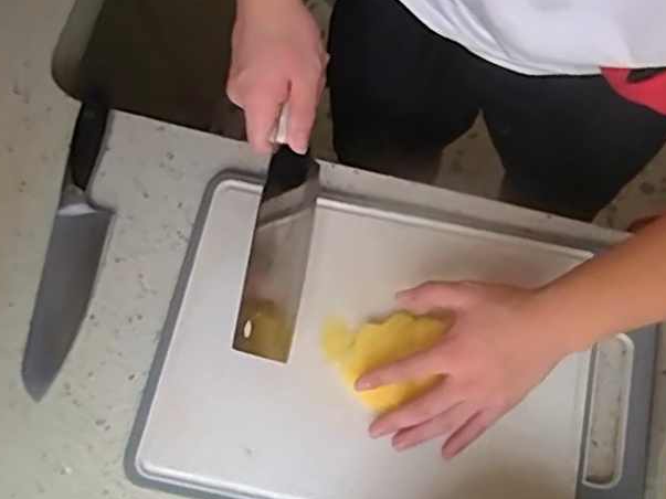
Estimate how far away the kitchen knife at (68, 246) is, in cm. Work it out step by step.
Edges: (107, 97), (35, 401)
Physical span parallel to the image plane ≈ 28.6 cm
Apparent span = √((107 - 35)² + (401 - 97)²) = 312 px
Focal length ≈ 690 px
Depth = focal length × physical span / apparent span = 690 × 28.6 / 312 = 63.2 cm
